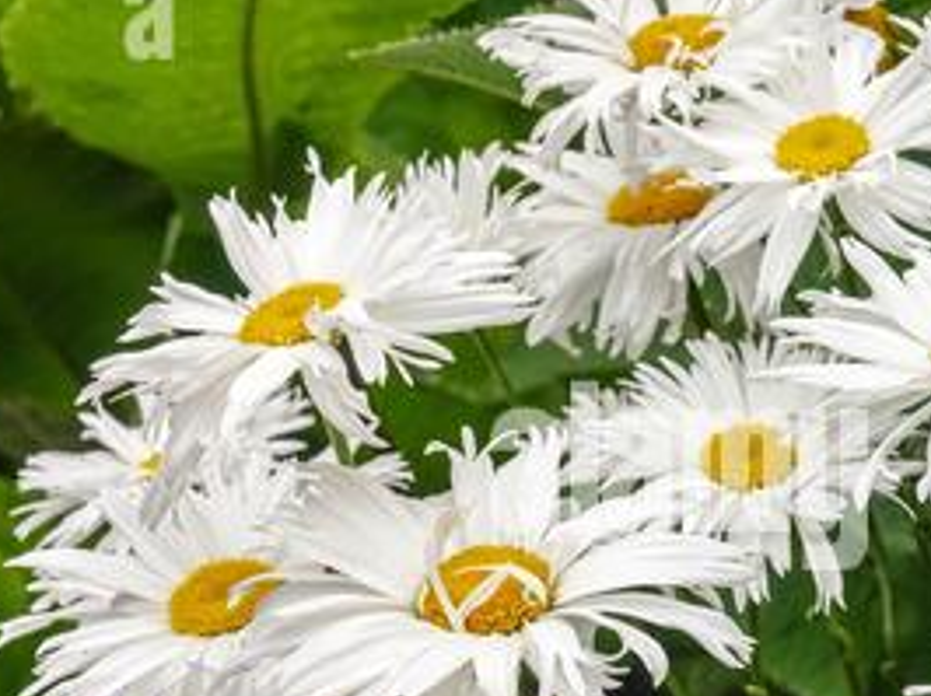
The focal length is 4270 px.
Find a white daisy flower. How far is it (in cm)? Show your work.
Location: (481, 617)
Edges: (271, 648), (750, 571)
Size in pixels = sqrt((750 - 271)^2 + (648 - 571)^2) = 485 px
Physical size ≈ 8.4 cm
Depth = focal length * physical size / size in pixels = 4270 * 8.4 / 485 = 74.0 cm
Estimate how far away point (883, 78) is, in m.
0.852
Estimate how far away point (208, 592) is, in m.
0.807
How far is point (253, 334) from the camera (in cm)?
80.1
